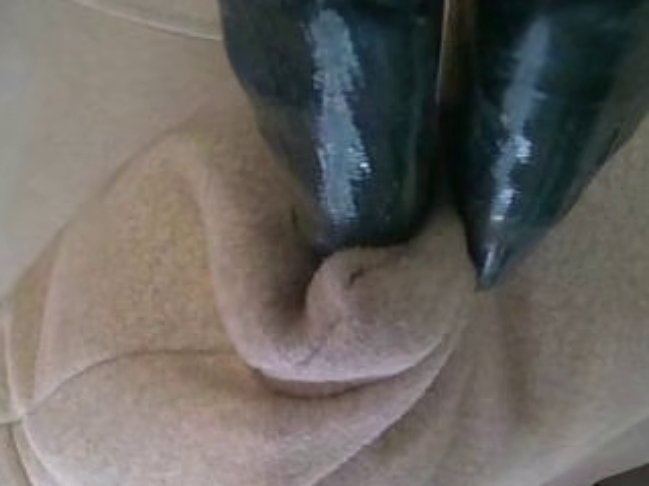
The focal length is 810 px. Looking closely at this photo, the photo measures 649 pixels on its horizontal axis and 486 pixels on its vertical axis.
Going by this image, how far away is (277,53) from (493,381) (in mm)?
63

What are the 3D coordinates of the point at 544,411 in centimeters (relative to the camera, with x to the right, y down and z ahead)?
(3.2, 2.4, 11.6)

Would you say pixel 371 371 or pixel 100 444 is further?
pixel 100 444

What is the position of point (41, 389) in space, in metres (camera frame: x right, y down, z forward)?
(-0.044, 0.023, 0.126)

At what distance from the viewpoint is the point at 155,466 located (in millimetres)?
105

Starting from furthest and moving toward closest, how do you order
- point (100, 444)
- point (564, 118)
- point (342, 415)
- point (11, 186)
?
point (11, 186)
point (100, 444)
point (342, 415)
point (564, 118)

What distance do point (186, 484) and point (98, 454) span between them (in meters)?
0.018

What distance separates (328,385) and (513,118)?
0.035 metres

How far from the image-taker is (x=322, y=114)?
0.066 metres

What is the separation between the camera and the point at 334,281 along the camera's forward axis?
0.243ft

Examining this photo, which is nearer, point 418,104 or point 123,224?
point 418,104

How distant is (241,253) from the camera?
3.38 inches

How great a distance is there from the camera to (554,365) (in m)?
0.116

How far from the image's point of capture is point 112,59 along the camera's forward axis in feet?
1.181

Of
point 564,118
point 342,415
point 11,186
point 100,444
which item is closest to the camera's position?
point 564,118

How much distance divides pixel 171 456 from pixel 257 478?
0.044 ft

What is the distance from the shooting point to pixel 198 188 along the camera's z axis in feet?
0.328

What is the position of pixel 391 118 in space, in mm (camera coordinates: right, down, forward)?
(5, -10, 66)

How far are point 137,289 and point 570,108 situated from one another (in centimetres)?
6.6

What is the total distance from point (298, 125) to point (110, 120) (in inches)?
12.44

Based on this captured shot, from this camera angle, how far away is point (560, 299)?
4.59 inches

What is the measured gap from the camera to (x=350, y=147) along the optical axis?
6.7 centimetres

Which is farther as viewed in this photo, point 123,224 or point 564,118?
point 123,224
